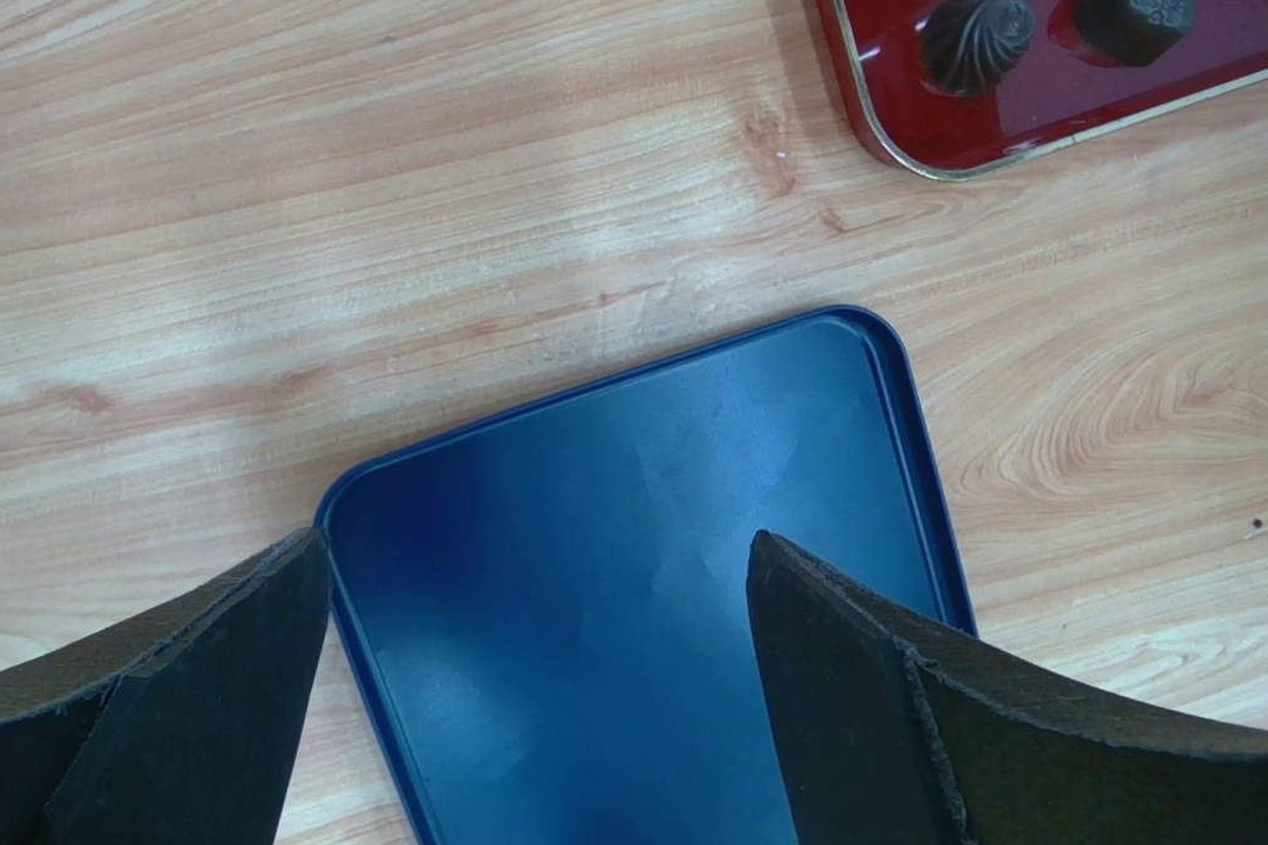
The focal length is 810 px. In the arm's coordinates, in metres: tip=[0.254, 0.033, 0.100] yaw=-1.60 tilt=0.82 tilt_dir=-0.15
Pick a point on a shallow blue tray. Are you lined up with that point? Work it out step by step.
Shallow blue tray: at (545, 536)
Spot straight below the gripper: (500, 497)
Gap right in the picture: about 0.014 m
Gap up in the picture: about -0.013 m
Picture right, in the arm's axes = (cos(yaw), sin(yaw)) = (cos(-1.60), sin(-1.60)) = (-0.029, -1.000)
Picture up, in the arm's axes = (-sin(yaw), cos(yaw)) = (1.000, -0.029)
Move = gap right * picture right + gap up * picture up = 0.014 * (-0.029, -1.000) + (-0.013) * (1.000, -0.029) = (-0.013, -0.014) m
New position = tip + move = (0.254, 0.033) + (-0.013, -0.014) = (0.241, 0.019) m
Distance to move = sqrt((-0.013)^2 + (-0.014)^2) = 0.019 m
Lined up (within 0.02 m)? 0.019 < 0.02, so yes
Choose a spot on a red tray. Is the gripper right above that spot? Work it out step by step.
Red tray: at (1069, 97)
Spot straight below the gripper: (500, 497)
Gap right in the picture: about 0.180 m
Gap up in the picture: about 0.126 m
Picture right, in the arm's axes = (cos(yaw), sin(yaw)) = (cos(-1.60), sin(-1.60)) = (-0.029, -1.000)
Picture up, in the arm's axes = (-sin(yaw), cos(yaw)) = (1.000, -0.029)
Move = gap right * picture right + gap up * picture up = 0.180 * (-0.029, -1.000) + 0.126 * (1.000, -0.029) = (0.121, -0.184) m
New position = tip + move = (0.254, 0.033) + (0.121, -0.184) = (0.375, -0.151) m
Distance to move = sqrt(0.121^2 + (-0.184)^2) = 0.220 m
Lined up (within 0.02 m)? 0.220 >= 0.02, so no
